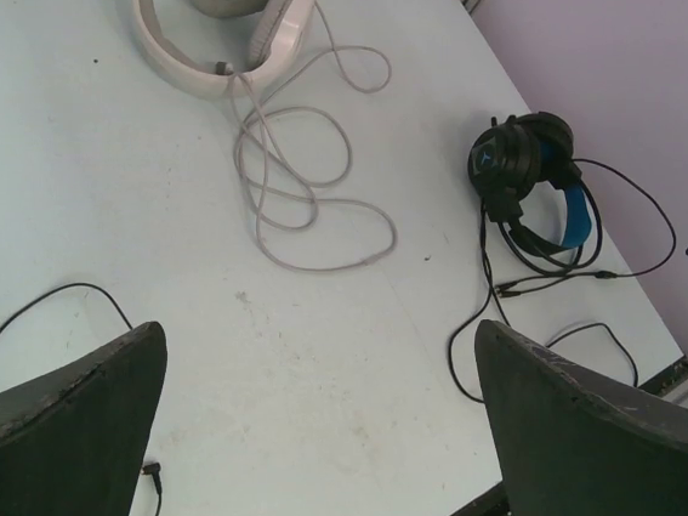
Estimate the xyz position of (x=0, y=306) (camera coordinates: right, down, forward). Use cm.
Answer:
(-27.6, 3.9, 40.6)

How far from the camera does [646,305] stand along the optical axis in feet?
2.565

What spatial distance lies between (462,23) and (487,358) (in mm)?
904

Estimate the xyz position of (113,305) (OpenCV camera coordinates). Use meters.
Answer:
(-0.201, 0.041, 0.446)

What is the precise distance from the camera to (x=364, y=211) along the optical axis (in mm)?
621

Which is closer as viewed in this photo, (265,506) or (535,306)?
(265,506)

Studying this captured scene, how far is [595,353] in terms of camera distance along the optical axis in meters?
0.687

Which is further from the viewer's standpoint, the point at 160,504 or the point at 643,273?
the point at 643,273

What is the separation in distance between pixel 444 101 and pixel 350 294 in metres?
0.385

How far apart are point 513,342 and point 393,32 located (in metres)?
0.781

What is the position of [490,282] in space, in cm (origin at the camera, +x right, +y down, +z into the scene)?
(18.3, 3.1, 65.7)

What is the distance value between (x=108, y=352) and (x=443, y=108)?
737mm

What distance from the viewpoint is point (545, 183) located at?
80.7 centimetres

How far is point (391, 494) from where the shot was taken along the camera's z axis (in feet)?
1.575

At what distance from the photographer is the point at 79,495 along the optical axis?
3.63 inches

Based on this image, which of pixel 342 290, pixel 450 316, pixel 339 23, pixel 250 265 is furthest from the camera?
pixel 339 23

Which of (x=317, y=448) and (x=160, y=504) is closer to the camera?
(x=160, y=504)

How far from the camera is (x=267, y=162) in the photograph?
59.0 centimetres

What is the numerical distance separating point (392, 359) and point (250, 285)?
0.167 m

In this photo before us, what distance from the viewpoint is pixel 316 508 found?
445mm

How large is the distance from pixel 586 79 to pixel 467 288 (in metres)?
0.455

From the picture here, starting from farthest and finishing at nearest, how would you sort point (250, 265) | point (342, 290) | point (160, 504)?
point (342, 290), point (250, 265), point (160, 504)

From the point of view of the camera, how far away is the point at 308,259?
557mm
